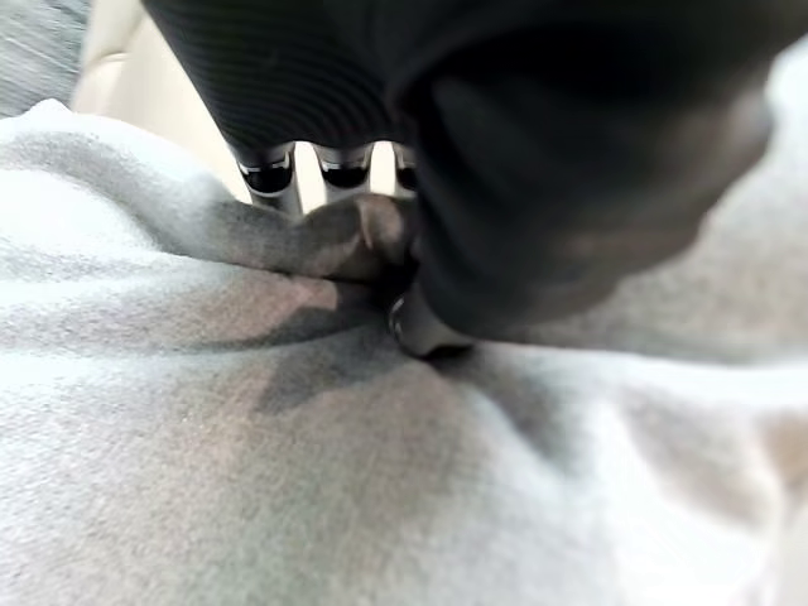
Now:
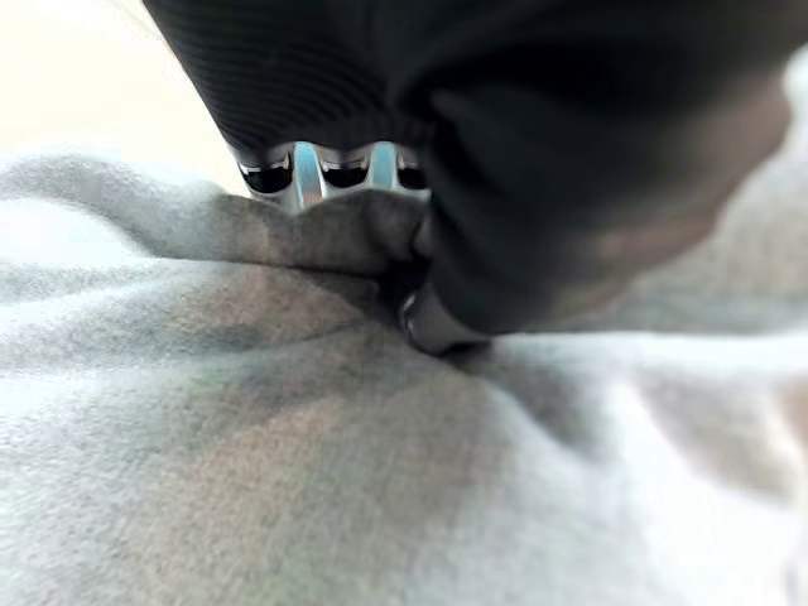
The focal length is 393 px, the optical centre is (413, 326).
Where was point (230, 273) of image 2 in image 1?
moved
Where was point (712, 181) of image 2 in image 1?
on the gripper
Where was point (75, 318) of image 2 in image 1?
moved
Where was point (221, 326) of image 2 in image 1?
moved
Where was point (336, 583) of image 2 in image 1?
moved
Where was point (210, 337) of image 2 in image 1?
moved
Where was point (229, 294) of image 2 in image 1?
moved
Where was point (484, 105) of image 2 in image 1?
on the gripper
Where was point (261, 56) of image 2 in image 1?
on the gripper
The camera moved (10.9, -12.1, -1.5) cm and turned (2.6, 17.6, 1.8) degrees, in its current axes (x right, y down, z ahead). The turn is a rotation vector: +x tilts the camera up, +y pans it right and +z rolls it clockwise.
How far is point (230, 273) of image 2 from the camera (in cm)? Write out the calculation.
In image 1: it moved, so can't triangulate
Estimated depth ≈ 9.4 cm
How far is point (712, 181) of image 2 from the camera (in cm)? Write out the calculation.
In image 1: it moves with the camera, so can't triangulate
Estimated depth ≈ 4.9 cm
